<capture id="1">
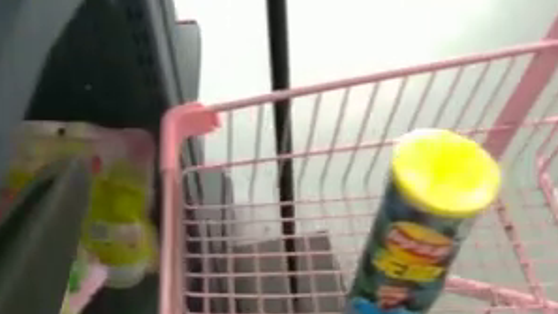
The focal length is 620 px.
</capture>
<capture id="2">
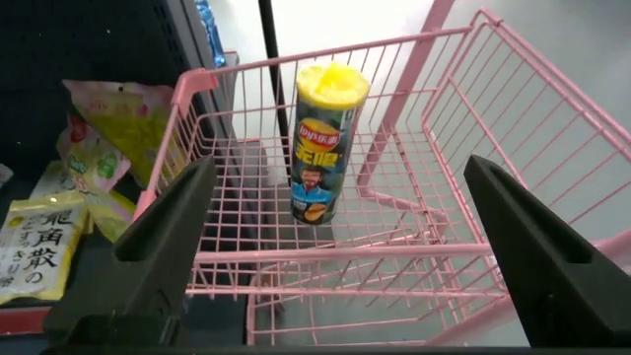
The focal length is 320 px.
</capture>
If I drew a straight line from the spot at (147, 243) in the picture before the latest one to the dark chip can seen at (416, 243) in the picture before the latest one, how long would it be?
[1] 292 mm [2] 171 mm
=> 1
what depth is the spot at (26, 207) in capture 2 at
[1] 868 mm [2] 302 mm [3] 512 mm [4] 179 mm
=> 3
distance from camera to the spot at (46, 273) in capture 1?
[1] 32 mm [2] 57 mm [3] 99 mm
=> 3
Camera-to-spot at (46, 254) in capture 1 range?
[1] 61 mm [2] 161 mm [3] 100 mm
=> 3
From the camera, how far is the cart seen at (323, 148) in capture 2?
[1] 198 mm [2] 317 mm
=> 2
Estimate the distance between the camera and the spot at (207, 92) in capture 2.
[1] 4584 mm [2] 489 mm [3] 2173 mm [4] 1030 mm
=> 2
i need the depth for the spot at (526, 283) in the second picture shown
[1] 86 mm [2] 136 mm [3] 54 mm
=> 1
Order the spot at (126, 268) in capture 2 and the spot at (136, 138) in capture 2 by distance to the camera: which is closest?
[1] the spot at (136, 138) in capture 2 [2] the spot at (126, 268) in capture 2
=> 2
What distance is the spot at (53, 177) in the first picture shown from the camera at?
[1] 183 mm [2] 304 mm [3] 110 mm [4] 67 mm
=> 3
